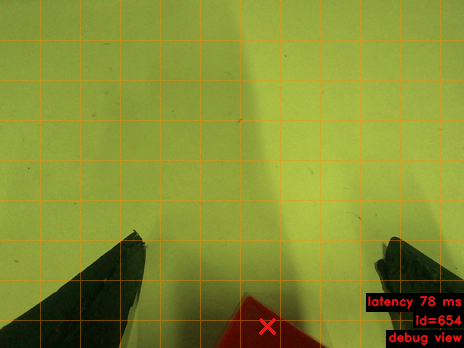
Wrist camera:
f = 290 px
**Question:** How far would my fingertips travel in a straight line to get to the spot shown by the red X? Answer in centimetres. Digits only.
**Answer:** 3.1

